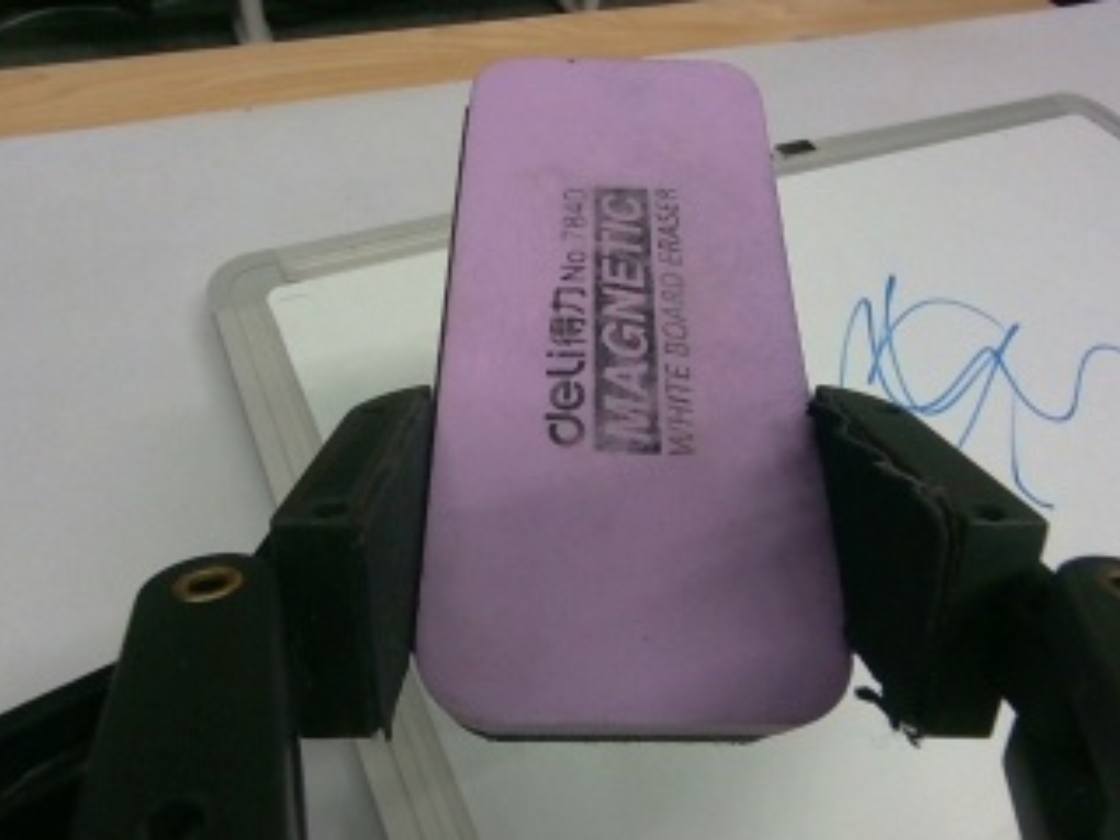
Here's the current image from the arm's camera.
how far the purple eraser at (635,603) from the whiteboard at (1041,288)
Reply in plain English.
Answer:
Just about 29.2 cm.
I'm wondering whether the purple eraser at (635,603) is less wide than 10 cm. Return a boolean.
Answer:
true
Distance from camera: which is greater, the scribble at (985,383) or the purple eraser at (635,603)? Reply in plain English.
Answer:
My answer is the scribble.
